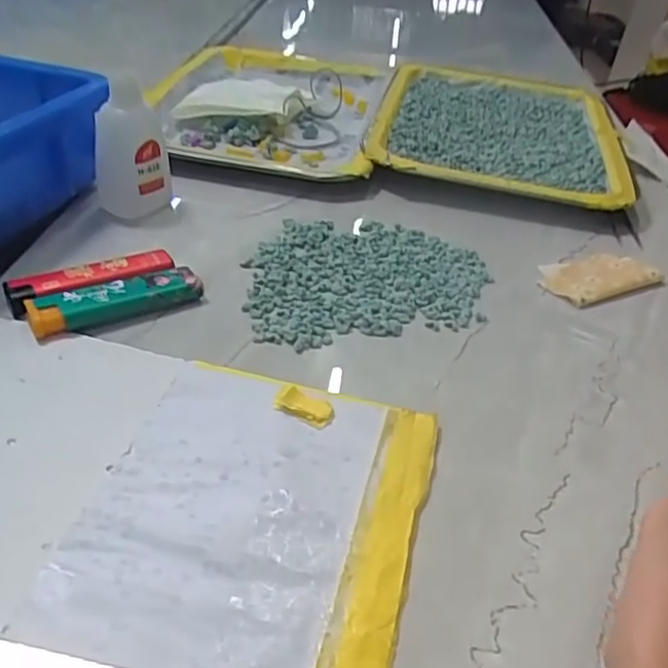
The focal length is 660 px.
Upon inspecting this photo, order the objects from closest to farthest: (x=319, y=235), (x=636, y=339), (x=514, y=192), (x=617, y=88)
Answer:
(x=636, y=339) < (x=319, y=235) < (x=514, y=192) < (x=617, y=88)

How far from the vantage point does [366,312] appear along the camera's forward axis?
1.072 feet

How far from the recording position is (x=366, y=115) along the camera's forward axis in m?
0.582

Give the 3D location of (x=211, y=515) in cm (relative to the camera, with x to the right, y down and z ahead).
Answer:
(-4.1, 6.1, 22.1)

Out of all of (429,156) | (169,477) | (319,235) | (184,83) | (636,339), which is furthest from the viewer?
(184,83)

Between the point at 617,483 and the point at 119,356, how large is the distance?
214 millimetres

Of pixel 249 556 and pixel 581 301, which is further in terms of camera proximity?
pixel 581 301

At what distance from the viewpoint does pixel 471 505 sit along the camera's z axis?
0.790 ft

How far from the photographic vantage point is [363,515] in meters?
0.226

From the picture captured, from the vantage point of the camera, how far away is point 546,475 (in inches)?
10.16

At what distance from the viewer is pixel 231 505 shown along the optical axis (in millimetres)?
225

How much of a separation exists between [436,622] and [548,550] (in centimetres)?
5.2

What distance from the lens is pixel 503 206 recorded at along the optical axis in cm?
43.5

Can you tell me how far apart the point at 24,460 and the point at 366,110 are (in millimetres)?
461

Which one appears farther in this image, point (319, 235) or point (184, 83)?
point (184, 83)

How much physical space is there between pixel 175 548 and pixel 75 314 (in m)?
0.131

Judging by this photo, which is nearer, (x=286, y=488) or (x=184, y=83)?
(x=286, y=488)

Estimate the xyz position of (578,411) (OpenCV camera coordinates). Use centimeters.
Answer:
(10.8, 3.4, 28.9)

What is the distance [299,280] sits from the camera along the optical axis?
0.349m

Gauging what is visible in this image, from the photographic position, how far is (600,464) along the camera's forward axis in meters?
0.265

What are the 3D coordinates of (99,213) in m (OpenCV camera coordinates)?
(-0.140, -0.072, 0.390)

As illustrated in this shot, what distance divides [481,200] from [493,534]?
0.262m

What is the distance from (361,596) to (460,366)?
133mm
